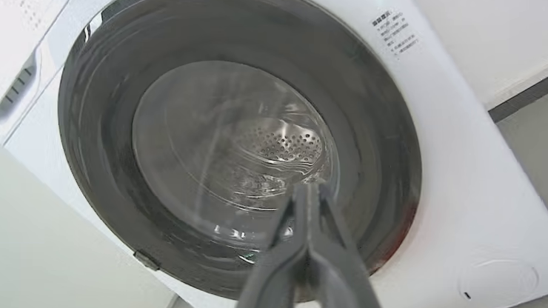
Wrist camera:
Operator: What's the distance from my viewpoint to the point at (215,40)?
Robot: 42.4 cm
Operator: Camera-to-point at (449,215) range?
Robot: 48.4 cm
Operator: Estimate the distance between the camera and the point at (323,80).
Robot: 40.6 cm
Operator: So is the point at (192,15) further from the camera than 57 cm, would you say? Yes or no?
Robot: no
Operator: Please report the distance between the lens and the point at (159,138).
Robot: 57.3 cm
